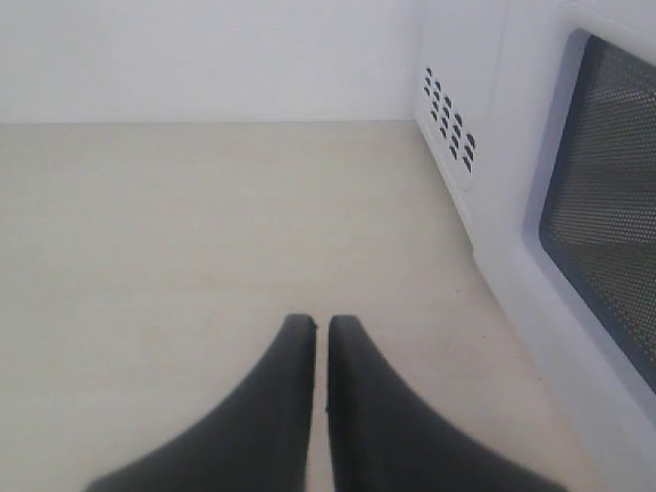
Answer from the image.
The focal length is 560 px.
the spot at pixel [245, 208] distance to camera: 499 mm
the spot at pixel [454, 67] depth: 467 mm
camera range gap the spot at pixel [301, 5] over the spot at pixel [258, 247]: 121 mm
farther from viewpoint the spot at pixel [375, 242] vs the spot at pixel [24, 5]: the spot at pixel [24, 5]
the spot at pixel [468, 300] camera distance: 398 mm
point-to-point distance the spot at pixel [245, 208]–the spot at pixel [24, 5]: 322 mm
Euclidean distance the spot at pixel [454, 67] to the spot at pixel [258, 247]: 222 mm
